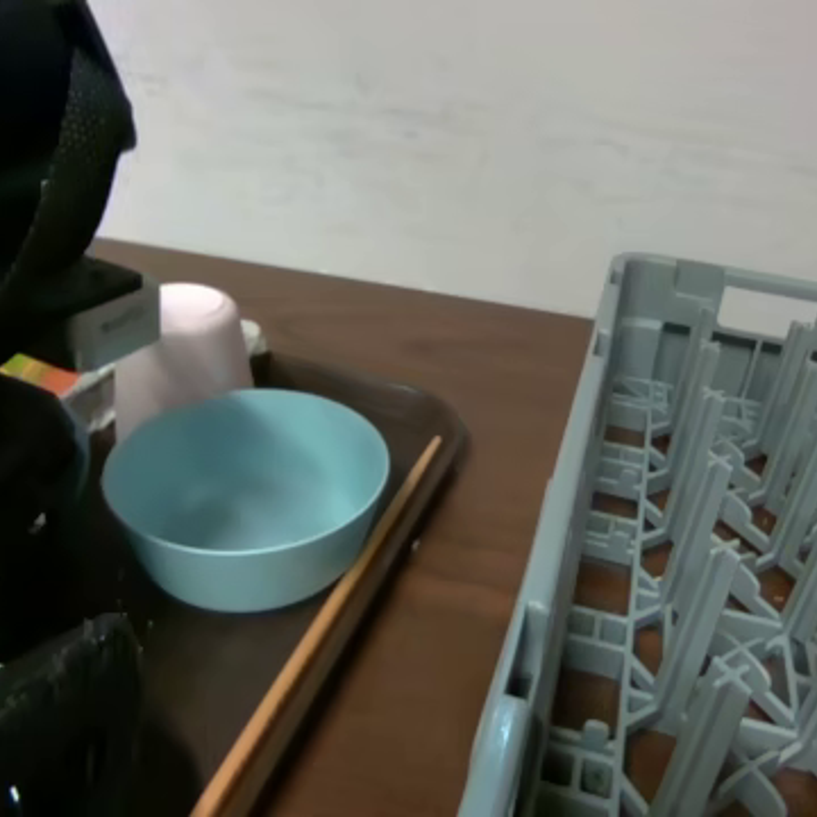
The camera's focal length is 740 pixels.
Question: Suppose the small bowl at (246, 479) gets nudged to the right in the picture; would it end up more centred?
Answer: yes

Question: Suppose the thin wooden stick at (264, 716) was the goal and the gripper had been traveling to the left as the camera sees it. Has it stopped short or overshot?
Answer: stopped short

